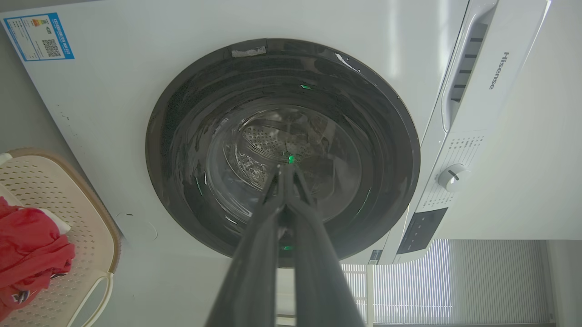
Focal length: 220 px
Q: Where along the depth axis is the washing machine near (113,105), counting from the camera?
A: 0.421 m
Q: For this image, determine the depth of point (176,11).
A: 0.321 m
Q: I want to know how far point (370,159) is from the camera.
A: 0.414 m
